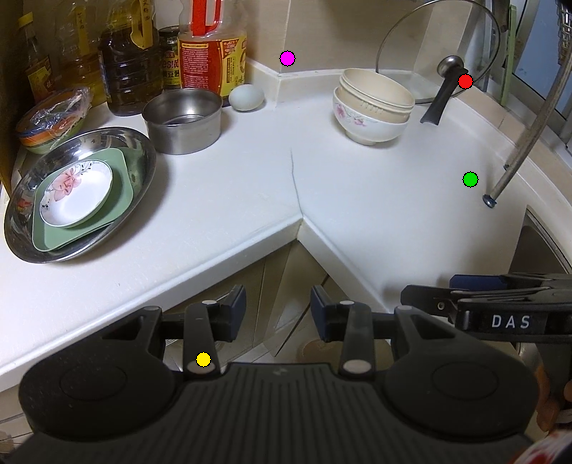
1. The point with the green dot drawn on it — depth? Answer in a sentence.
The picture puts the point with the green dot drawn on it at a depth of 39.5 cm.
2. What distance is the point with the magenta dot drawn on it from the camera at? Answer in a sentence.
The z-distance from the camera to the point with the magenta dot drawn on it is 37.7 cm.
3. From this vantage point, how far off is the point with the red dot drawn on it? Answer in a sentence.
From where the picture was taken, the point with the red dot drawn on it is about 49.6 cm away.
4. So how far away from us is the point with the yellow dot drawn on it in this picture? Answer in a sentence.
From the look of it, the point with the yellow dot drawn on it is 6.2 cm from the camera.
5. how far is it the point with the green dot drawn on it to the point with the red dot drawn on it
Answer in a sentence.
A string stretched from the point with the green dot drawn on it to the point with the red dot drawn on it would measure 33.9 cm.
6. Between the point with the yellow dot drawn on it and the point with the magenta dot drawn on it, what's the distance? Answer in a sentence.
The point with the magenta dot drawn on it lies at a distance from the point with the yellow dot drawn on it of about 44.2 cm.
